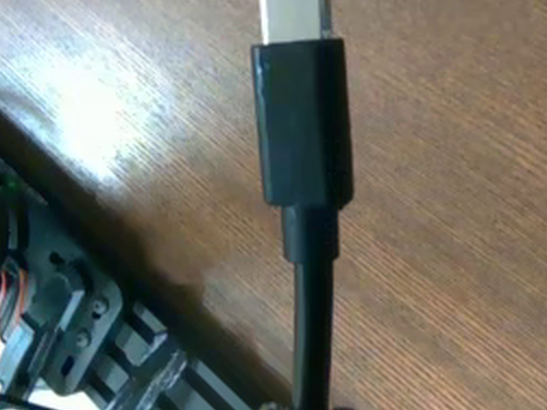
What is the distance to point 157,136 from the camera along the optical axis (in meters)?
0.38

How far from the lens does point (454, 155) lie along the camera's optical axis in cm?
29.6

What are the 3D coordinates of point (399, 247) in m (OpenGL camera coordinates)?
(0.056, -0.018, -0.307)

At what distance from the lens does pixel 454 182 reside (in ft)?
0.97

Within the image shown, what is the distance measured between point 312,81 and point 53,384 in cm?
32.2

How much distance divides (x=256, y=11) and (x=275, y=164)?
277 millimetres

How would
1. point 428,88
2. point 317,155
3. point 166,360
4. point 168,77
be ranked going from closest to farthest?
point 317,155, point 428,88, point 166,360, point 168,77

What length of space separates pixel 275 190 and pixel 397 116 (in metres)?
0.23

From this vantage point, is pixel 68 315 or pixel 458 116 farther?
pixel 68 315

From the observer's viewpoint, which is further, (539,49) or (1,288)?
(1,288)

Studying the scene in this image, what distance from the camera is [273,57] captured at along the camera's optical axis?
3.23 inches

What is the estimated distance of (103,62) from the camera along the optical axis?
1.299 ft

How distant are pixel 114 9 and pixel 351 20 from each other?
0.14 meters

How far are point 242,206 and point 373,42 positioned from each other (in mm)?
100

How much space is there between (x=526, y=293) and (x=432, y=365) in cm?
5.1

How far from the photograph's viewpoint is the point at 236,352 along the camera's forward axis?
34.7 centimetres

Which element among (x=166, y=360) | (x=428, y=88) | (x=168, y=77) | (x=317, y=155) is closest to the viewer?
(x=317, y=155)

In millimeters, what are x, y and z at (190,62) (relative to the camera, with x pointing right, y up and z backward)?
(-42, 74, -366)

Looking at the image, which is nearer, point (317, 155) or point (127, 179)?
point (317, 155)

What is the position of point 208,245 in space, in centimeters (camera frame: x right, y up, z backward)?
(-3.2, -2.0, -35.7)

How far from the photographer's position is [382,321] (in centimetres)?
31.0

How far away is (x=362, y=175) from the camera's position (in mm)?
317

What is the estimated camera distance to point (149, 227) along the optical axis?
37.5 centimetres
